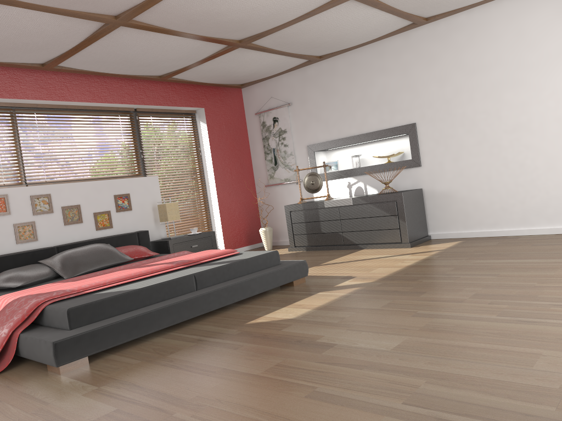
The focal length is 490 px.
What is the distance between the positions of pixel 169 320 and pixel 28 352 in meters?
0.80

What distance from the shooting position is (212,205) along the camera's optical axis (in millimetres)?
6946

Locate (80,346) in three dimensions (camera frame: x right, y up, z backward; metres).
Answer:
(-1.09, -0.74, -2.65)

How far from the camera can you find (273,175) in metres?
7.16

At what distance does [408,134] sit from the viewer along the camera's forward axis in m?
5.94

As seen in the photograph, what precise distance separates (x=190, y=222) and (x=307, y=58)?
2657mm

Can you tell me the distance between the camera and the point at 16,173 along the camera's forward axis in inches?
199

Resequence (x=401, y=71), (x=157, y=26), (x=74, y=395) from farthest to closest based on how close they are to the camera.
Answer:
(x=401, y=71) > (x=157, y=26) > (x=74, y=395)

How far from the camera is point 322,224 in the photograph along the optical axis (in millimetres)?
6002

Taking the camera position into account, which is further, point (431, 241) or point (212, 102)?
point (212, 102)

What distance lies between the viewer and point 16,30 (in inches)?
150

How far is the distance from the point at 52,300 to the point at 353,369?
1.96 m

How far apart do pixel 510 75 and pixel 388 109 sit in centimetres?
140

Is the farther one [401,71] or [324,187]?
[324,187]

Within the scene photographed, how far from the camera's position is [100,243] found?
204 inches

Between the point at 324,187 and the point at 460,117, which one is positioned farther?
the point at 324,187

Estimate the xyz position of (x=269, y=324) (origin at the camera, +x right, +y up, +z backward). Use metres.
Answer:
(-0.07, -0.70, -3.00)

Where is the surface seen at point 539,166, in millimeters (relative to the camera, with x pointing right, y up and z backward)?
(2585, 436, -4861)

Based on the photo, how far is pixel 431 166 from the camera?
5.59m

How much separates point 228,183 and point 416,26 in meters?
3.26

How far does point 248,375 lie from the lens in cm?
220

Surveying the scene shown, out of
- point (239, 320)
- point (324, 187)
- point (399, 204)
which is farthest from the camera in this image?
point (324, 187)

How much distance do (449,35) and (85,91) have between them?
161 inches
